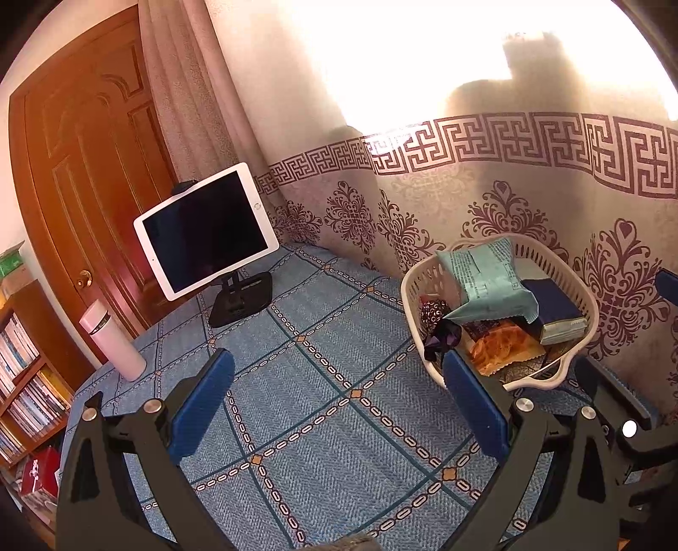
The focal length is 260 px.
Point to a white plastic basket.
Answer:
[591,312]

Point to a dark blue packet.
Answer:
[551,301]

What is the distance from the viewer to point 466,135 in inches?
8.27

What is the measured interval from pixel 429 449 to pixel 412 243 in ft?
0.755

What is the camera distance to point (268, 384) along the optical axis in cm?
29.8

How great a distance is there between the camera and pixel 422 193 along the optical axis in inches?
10.08

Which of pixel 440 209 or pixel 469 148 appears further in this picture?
pixel 440 209

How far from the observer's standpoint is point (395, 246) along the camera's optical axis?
35.1cm

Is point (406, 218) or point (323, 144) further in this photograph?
point (323, 144)

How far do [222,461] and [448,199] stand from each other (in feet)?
1.229

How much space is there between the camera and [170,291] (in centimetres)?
40.9

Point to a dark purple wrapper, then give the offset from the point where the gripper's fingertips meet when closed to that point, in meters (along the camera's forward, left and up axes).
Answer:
(441, 339), offset (0.046, -0.077, -0.010)

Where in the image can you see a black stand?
(241,299)

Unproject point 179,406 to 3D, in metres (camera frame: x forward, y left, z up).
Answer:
(0.066, 0.051, -0.042)

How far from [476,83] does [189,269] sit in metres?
0.490

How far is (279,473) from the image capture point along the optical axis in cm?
18.9

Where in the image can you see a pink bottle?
(112, 341)

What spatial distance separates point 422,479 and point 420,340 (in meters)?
0.116

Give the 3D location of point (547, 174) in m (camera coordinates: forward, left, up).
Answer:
(0.162, -0.188, 0.092)

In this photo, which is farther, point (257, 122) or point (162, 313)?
point (162, 313)

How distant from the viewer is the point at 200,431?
70 millimetres

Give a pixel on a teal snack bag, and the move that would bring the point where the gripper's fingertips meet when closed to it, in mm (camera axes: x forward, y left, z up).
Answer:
(487, 280), offset (36, -110, 33)

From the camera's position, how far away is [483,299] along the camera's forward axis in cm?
16.2
